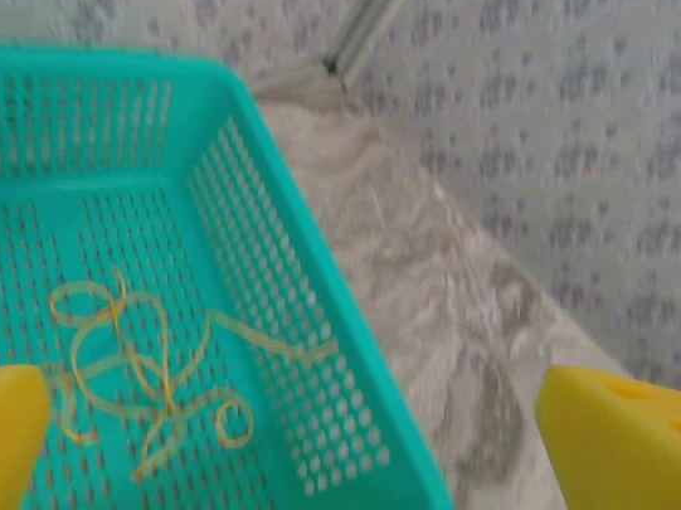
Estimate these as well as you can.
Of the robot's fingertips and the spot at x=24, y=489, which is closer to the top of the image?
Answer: The robot's fingertips.
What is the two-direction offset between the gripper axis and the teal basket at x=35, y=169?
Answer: 18.8 centimeters left / 5.8 centimeters down.
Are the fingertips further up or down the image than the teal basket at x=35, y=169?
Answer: Down.
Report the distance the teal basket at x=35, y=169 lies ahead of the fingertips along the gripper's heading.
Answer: 26.8 centimeters.
